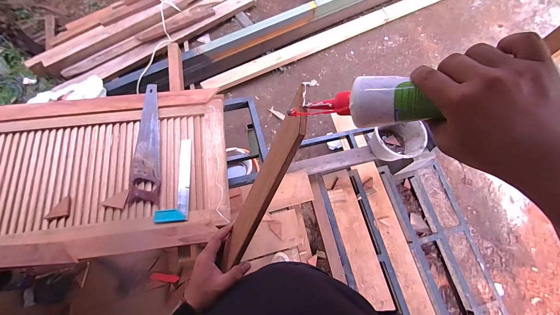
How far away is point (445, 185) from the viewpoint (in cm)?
217.0

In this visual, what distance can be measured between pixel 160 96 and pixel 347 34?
212.3cm

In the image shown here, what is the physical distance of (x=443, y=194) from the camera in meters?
2.149

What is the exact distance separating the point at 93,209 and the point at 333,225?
1.182 m

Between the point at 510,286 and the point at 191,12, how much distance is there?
360.2cm

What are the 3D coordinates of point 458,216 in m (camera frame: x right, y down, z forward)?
(1.465, 0.487, 2.103)

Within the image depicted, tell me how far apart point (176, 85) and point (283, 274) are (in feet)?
3.198

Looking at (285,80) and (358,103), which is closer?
(358,103)

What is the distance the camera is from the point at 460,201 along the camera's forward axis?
2150 millimetres

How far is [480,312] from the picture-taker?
1.765 m

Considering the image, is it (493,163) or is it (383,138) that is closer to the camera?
(493,163)

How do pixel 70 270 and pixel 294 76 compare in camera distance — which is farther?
pixel 294 76

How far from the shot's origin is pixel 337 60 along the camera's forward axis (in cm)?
254.5

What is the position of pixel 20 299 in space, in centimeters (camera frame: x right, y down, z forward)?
(-115.4, 63.3, 113.9)

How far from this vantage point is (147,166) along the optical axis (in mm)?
926

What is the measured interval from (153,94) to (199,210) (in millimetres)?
508

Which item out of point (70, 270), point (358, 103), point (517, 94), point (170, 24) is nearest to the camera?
point (517, 94)

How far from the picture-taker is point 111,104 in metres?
1.022

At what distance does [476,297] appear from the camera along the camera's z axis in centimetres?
181.5

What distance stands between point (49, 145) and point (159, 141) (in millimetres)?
413

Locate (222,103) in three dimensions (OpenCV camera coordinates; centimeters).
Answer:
(-23.4, -22.0, 104.4)

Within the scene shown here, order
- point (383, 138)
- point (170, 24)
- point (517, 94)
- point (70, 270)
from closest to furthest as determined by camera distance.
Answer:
1. point (517, 94)
2. point (70, 270)
3. point (383, 138)
4. point (170, 24)

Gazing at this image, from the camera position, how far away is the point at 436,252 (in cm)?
200.8
